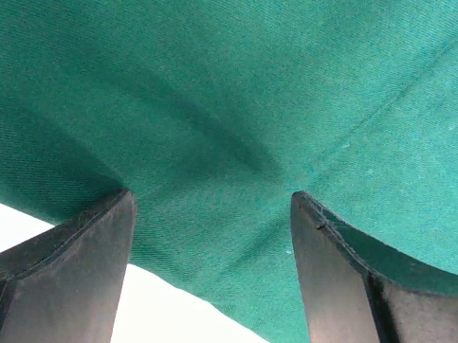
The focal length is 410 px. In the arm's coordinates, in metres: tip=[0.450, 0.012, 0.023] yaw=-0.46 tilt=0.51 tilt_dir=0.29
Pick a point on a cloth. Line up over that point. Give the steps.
Cloth: pixel (222, 63)
Going straight down, the gripper lands at: (203, 186)
Gap right in the picture ≈ 0.008 m
Gap up in the picture ≈ 0.046 m
Picture right, in the arm's axes = (cos(yaw), sin(yaw)) = (cos(-0.46), sin(-0.46)) = (0.896, -0.444)
Picture up, in the arm's axes = (-sin(yaw), cos(yaw)) = (0.444, 0.896)
Move = gap right × picture right + gap up × picture up = 0.008 × (0.896, -0.444) + 0.046 × (0.444, 0.896) = (0.028, 0.038) m
Goal = tip + move = (0.450, 0.012) + (0.028, 0.038) = (0.478, 0.050) m
Distance to move = √(0.028² + 0.038²) = 0.047 m
Lined up to begin with (within 0.02 m)? 0.047 ≥ 0.02, so no
